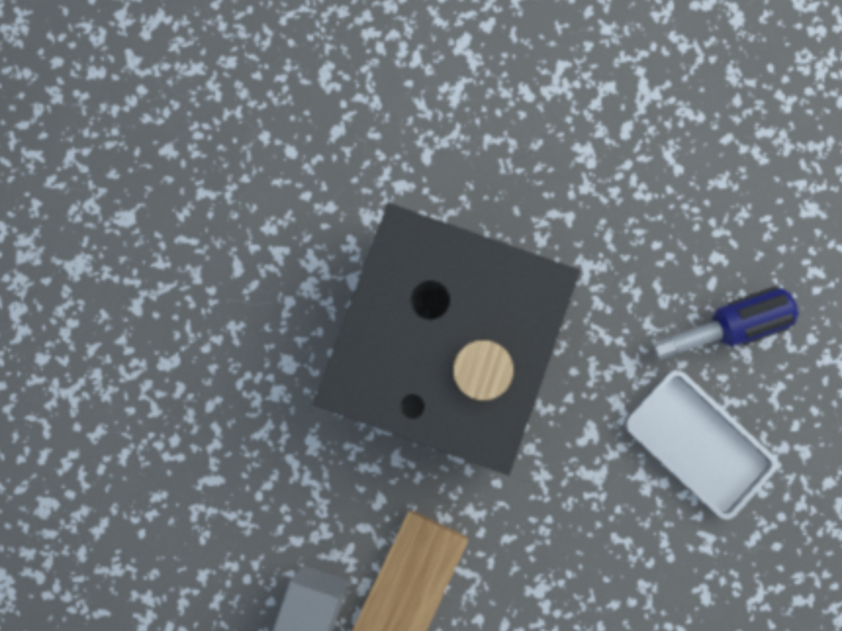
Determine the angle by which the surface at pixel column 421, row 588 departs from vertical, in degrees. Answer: 90 deg
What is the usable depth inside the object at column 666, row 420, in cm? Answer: 0.8 cm
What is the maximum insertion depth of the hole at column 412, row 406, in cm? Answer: 1.2 cm
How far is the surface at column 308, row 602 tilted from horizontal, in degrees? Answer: 1 deg
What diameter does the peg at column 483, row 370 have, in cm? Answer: 2.7 cm
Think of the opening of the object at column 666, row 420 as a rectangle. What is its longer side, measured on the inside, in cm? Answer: 7.0 cm
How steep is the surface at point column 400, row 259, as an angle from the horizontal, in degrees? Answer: 0 deg
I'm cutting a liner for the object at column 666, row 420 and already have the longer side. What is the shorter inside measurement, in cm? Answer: 3.8 cm
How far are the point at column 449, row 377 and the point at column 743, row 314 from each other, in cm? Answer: 16.4 cm
